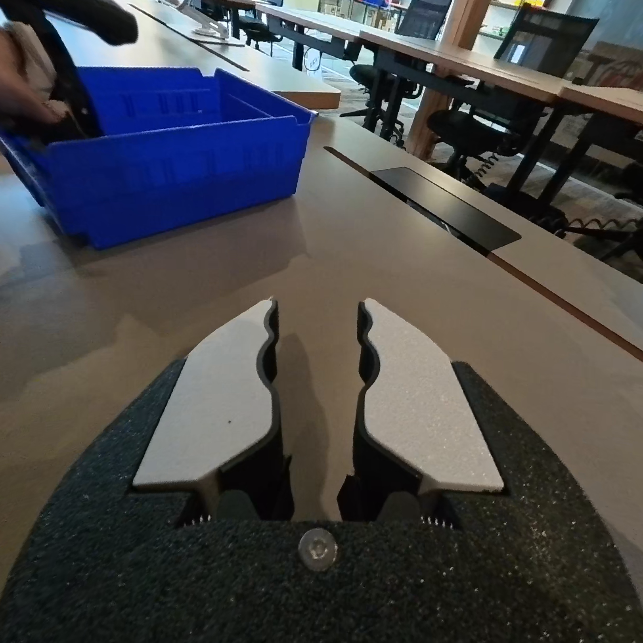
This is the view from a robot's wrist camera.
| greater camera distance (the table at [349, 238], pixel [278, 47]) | pixel [278, 47] |
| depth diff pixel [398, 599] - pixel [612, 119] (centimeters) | -120.3 |
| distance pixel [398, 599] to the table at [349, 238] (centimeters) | 39.7 |
